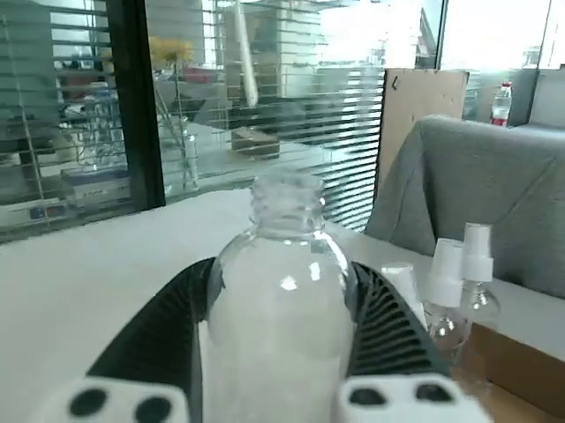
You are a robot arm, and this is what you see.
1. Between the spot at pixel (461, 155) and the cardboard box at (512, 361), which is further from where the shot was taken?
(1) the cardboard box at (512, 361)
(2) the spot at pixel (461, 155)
2
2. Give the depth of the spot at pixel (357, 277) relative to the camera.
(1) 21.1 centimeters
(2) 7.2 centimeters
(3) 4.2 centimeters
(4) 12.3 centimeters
4
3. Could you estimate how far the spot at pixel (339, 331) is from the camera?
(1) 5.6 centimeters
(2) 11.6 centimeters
2
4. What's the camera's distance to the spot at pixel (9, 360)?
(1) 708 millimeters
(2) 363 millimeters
2
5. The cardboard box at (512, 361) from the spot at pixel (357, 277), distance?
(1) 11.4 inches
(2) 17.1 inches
1
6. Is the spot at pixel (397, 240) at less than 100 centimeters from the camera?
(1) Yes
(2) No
1
